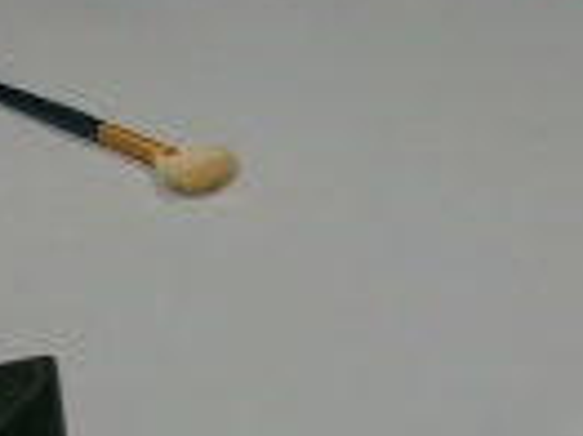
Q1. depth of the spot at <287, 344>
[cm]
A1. around 26.5 centimetres

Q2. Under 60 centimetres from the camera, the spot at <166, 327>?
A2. yes

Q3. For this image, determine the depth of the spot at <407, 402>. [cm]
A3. around 24.1 centimetres

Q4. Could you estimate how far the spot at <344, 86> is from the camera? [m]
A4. around 0.418 metres

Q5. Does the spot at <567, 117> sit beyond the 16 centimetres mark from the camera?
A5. yes

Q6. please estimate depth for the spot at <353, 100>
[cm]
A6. around 40.6 centimetres

